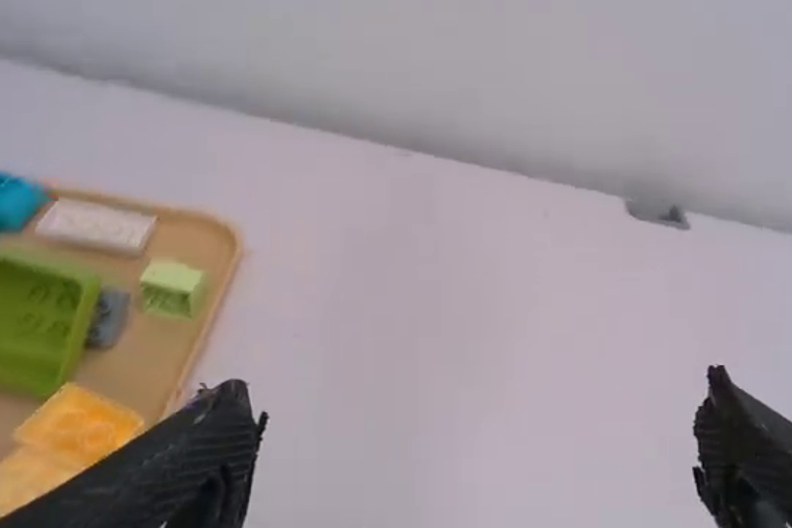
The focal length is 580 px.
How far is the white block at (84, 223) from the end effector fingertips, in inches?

approx. 15.3 inches

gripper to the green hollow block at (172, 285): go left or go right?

left

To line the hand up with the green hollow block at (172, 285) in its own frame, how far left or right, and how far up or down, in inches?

7.1 inches to the left, 4.7 inches down

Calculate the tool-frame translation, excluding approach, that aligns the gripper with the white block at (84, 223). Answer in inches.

10.3 inches to the left, 4.2 inches down

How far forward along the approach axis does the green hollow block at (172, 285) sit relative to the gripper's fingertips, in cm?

approx. 21.6 centimetres

